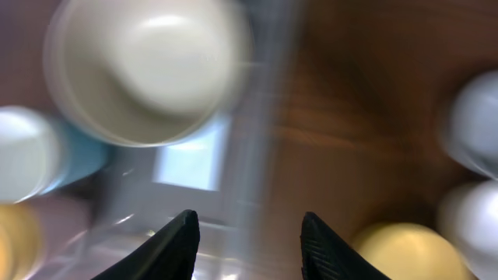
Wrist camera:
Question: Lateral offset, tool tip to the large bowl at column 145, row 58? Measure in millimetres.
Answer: 118 to the left

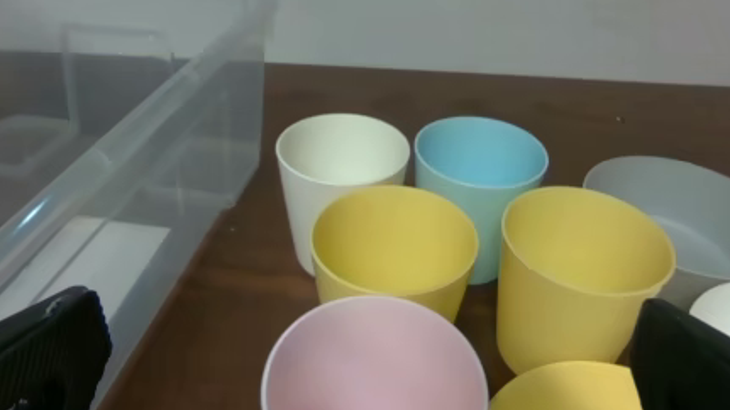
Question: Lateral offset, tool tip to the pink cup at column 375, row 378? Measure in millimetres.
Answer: 5 to the right

